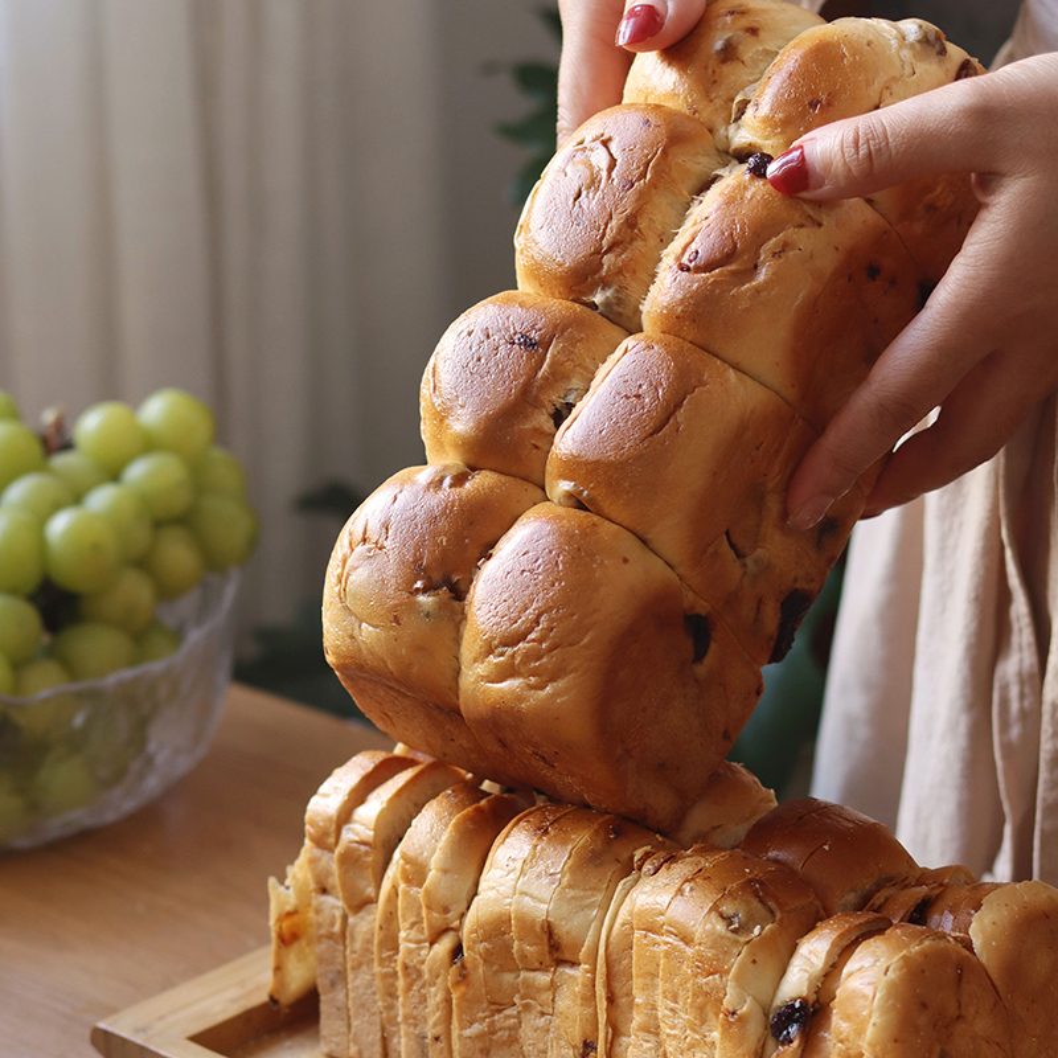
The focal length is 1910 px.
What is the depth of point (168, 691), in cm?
62.8
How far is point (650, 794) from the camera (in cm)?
43.1
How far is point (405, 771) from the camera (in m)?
0.477
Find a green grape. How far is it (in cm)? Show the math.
Pixel: (81, 549)
Edge pixels: (65, 508), (97, 590)
Apparent size = sqrt((97 - 65)^2 + (590 - 508)^2) = 88 px
Physical size: about 2.8 cm
Distance from the camera = focal length * physical size / apparent size = 1910 * 2.8 / 88 = 60.8 cm
